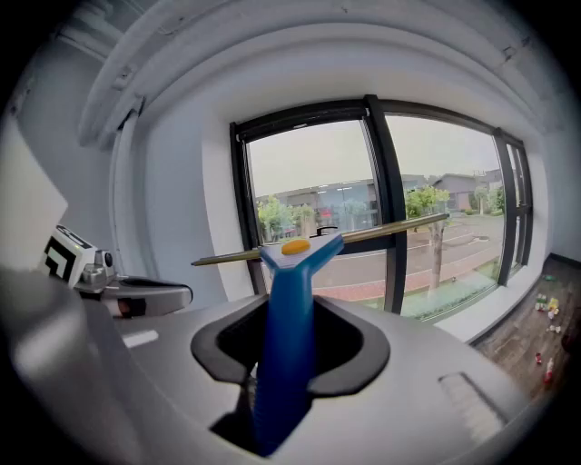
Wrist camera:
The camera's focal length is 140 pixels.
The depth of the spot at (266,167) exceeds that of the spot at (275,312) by 0.769m.
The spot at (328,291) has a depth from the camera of 0.860m.
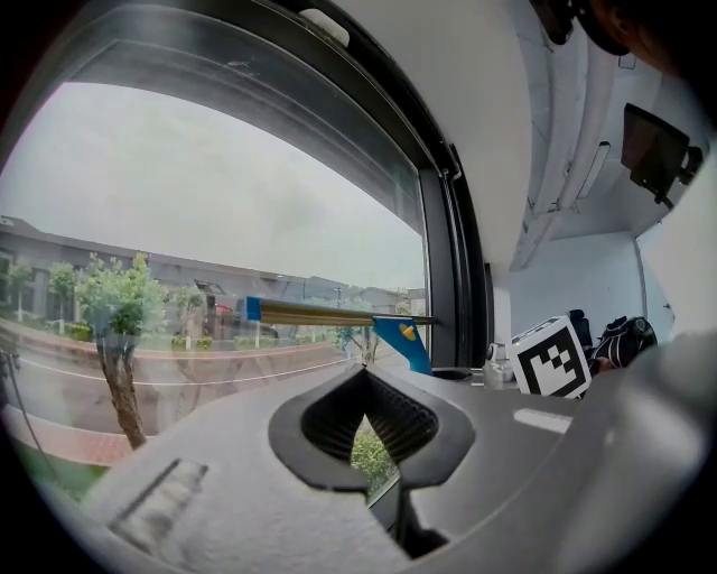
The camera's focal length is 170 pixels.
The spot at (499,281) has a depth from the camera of 2.147m.
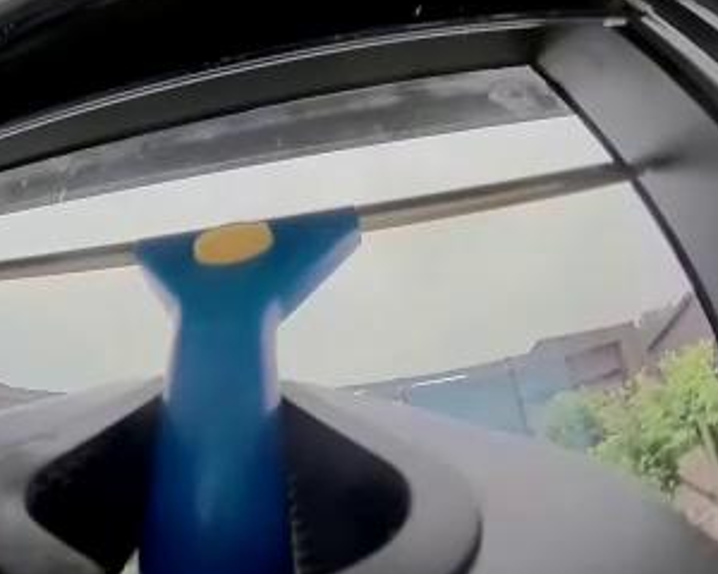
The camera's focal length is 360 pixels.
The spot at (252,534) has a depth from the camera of 0.072m.
